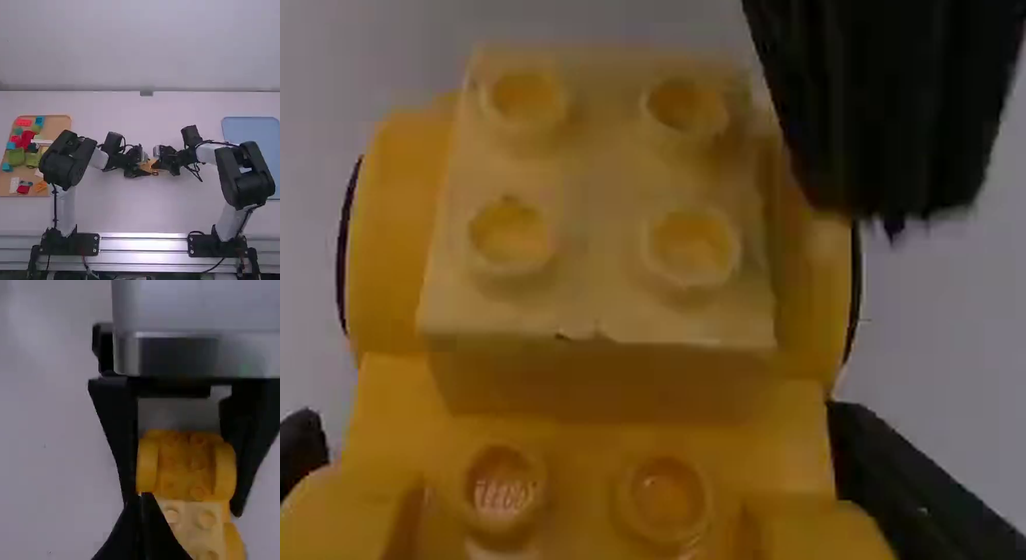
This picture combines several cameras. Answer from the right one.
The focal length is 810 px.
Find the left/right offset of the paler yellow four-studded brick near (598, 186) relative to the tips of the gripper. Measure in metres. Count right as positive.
+0.002
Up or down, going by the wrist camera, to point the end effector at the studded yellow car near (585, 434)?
up
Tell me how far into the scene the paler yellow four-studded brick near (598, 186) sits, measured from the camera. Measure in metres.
0.077
